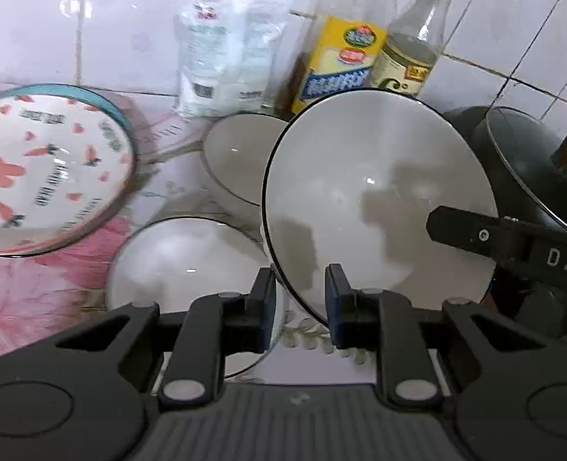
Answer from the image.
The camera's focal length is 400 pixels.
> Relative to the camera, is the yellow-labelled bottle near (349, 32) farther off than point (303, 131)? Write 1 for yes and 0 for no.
1
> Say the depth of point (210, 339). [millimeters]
That's 80 millimeters.
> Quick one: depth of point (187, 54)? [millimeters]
Its depth is about 379 millimeters.
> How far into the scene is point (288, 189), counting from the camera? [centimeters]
The depth is 17.1 centimeters.
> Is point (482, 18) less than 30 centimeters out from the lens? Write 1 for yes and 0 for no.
0
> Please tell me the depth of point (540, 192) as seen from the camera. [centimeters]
Around 40.1 centimeters.
